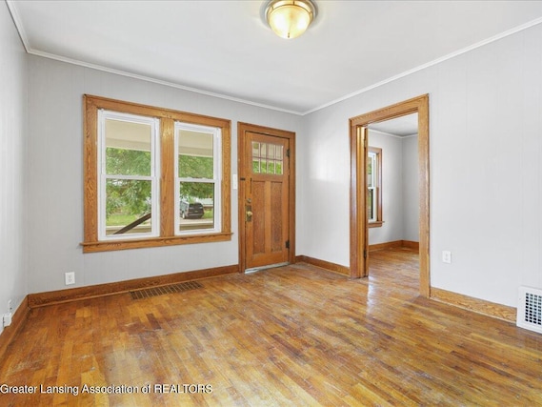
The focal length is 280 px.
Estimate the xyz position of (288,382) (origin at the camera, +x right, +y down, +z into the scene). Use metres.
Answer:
(0.11, 1.12, 1.75)

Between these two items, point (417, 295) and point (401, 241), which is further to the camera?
point (401, 241)

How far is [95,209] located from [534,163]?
176 inches

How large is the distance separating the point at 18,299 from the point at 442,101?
15.5 feet

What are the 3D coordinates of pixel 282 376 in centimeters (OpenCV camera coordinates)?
(7, 111, 181)

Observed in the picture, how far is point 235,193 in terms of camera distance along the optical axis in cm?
436

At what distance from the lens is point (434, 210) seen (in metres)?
3.17

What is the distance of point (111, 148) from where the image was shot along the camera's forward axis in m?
3.47

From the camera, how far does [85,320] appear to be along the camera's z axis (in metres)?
2.65

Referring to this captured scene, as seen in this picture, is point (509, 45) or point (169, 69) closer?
point (509, 45)

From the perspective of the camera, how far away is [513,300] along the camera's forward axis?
2.56 m

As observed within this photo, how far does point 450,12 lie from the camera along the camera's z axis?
2.30 m

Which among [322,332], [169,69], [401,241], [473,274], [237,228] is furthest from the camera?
[401,241]

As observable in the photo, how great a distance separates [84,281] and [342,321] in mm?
2883

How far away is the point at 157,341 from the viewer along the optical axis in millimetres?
2262

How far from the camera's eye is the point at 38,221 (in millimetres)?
3015

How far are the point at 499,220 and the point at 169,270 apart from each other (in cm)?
381

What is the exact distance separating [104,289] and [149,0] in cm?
302

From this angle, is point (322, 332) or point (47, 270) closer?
point (322, 332)

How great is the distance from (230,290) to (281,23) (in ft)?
9.58

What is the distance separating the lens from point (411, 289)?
354 centimetres

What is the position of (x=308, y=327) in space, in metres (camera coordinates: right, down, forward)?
(0.33, 1.10, 2.50)

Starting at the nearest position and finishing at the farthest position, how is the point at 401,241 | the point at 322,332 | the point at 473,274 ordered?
the point at 322,332 → the point at 473,274 → the point at 401,241
